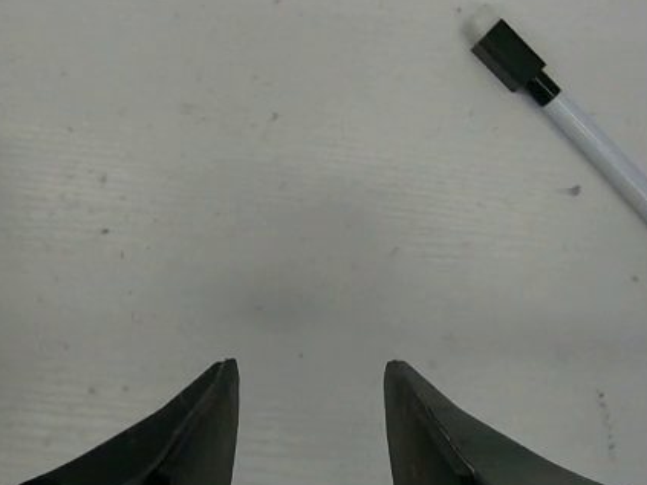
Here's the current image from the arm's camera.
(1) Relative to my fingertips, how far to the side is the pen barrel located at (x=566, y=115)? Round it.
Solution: Around 9 centimetres right.
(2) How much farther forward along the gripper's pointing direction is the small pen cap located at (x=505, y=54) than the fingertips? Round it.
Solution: 11 centimetres.
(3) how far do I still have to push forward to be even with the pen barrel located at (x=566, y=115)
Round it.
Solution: 10 centimetres along the approach axis.
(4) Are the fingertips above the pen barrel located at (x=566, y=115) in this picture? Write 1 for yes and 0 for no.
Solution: 0.
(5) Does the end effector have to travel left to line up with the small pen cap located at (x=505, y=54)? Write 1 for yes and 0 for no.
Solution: 0
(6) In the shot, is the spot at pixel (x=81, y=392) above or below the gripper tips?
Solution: In the shot, the spot at pixel (x=81, y=392) is below the gripper tips.
